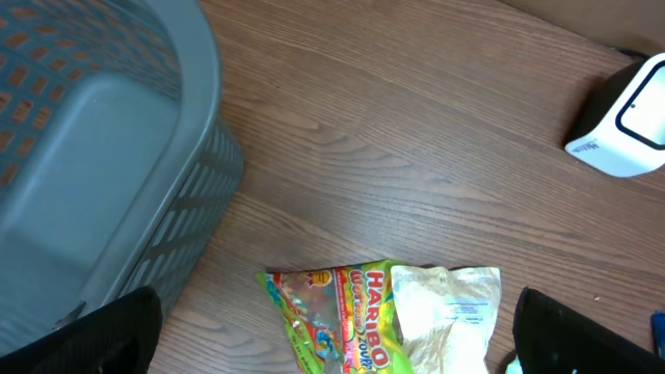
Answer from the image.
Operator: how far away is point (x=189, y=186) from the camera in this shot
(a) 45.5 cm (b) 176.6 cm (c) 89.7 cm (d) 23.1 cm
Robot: (d) 23.1 cm
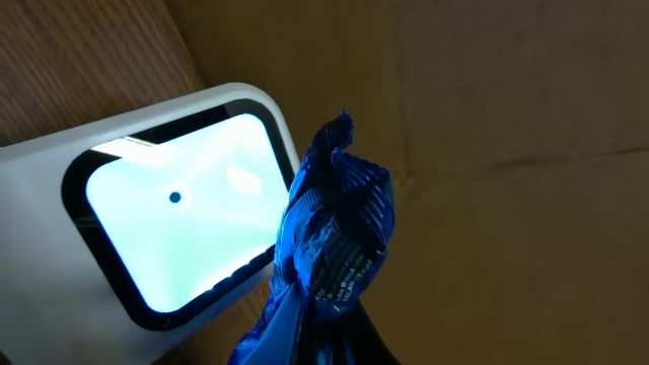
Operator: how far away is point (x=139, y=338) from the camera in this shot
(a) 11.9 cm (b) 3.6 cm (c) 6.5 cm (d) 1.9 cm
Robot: (a) 11.9 cm
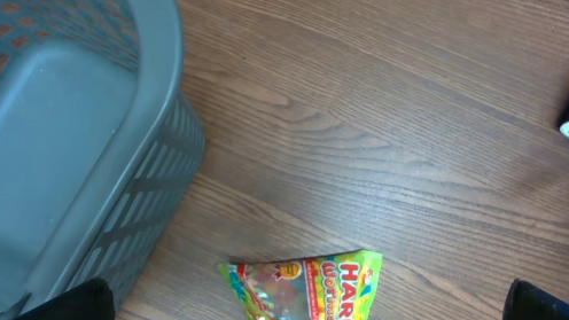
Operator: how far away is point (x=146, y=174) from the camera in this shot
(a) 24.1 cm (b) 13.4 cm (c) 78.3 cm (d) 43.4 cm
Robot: (a) 24.1 cm
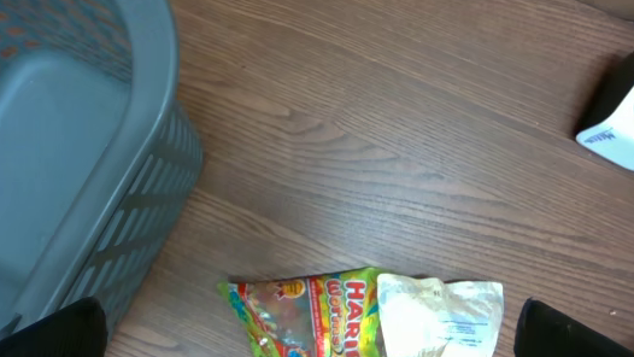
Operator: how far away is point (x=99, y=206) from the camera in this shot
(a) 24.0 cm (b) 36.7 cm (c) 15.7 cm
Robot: (c) 15.7 cm
